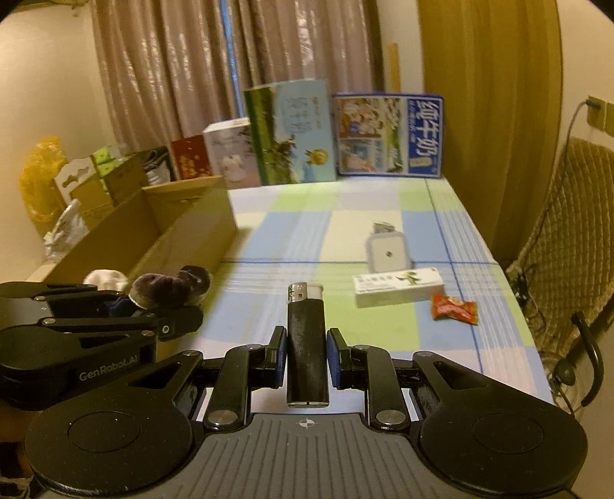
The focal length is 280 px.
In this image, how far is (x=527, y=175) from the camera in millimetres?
720

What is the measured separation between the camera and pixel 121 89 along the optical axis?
1.433 meters

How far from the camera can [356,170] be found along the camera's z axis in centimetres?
73.8

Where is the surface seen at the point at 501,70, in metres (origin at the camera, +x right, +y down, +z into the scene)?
(0.563, -0.563, 0.535)

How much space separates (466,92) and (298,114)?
48.6cm

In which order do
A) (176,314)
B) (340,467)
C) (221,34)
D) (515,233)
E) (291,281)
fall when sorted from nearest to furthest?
(340,467) < (176,314) < (291,281) < (515,233) < (221,34)

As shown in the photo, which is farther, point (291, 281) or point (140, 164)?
point (140, 164)

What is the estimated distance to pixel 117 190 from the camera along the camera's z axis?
1.139 meters

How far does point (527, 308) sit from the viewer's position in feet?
2.267

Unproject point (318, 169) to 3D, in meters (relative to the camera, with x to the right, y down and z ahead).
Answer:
(0.034, -0.248, 0.719)

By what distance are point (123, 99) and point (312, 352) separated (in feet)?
7.327

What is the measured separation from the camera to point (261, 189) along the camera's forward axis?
0.750m

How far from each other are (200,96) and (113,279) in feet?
4.959

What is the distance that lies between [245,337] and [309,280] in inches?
5.49

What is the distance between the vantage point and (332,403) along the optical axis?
281mm

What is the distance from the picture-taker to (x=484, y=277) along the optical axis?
0.396 metres

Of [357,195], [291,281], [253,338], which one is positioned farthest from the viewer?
[357,195]

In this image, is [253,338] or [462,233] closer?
[253,338]

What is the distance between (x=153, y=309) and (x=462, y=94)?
2.848 ft

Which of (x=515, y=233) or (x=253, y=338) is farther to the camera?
(x=515, y=233)

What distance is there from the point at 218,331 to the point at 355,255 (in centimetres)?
25.5

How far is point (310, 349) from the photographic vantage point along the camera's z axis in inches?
5.41

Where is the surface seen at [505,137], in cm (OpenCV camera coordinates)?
(61.6, -39.5, 66.1)
